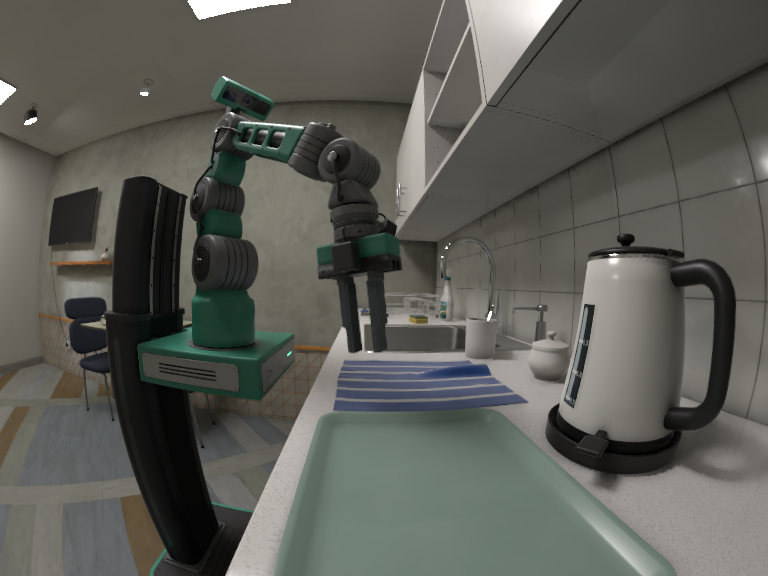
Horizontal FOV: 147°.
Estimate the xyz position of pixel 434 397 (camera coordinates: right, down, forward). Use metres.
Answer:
(0.079, 0.171, 0.443)

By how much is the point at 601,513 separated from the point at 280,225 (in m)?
2.27

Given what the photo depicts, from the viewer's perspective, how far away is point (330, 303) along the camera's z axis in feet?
7.02

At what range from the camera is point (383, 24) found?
126.8 cm

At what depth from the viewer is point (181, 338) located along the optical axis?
567mm

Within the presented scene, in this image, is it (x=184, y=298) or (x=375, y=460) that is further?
(x=184, y=298)

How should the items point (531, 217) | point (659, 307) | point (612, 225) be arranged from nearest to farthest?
point (659, 307) → point (612, 225) → point (531, 217)

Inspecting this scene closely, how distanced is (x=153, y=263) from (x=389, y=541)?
0.67 metres

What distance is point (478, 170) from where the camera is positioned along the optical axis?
783mm

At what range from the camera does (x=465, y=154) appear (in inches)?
27.02

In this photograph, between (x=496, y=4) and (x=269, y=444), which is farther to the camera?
(x=269, y=444)

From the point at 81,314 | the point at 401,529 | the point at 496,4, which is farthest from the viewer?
the point at 81,314

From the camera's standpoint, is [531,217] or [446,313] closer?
[531,217]

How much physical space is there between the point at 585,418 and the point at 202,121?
3019mm

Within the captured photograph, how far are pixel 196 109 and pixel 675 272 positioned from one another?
3074 millimetres

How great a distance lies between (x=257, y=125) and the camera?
49.0cm

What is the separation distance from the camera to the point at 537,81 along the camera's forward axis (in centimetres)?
35.8

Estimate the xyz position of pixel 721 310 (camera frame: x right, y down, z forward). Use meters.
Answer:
(0.278, 0.019, 0.132)

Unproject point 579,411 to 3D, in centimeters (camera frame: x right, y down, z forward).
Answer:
(20.1, 12.7, 24.5)

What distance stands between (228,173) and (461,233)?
1317 millimetres

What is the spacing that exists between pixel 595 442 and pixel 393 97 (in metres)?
2.52

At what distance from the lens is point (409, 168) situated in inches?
56.00

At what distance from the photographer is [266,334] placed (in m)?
0.72
